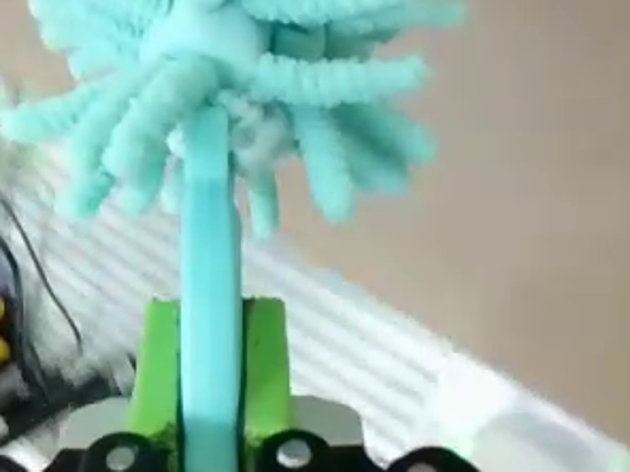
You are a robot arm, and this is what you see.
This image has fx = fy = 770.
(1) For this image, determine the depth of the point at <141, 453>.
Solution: About 4.4 inches
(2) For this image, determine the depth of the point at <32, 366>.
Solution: About 39.5 inches
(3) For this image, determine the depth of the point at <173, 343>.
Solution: About 5.3 inches
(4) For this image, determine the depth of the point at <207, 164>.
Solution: About 5.2 inches
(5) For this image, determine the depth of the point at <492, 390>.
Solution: About 25.6 inches
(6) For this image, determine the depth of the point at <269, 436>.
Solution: About 4.7 inches
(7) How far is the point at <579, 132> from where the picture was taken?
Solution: About 16.2 inches
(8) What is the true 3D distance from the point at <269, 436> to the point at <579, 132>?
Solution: About 13.4 inches
